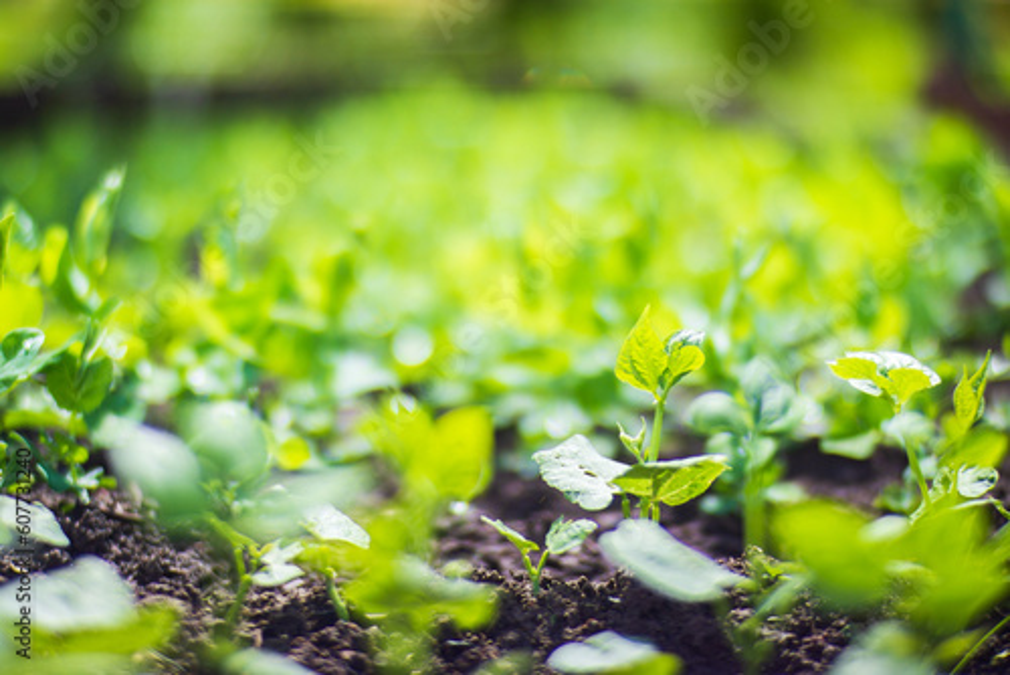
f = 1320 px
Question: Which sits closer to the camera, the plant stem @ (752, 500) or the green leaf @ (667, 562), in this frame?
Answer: green leaf

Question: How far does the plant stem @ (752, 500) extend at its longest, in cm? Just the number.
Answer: 6.0

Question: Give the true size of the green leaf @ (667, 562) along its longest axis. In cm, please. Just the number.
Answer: 6.0

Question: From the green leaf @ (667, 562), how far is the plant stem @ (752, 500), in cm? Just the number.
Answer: 12.6

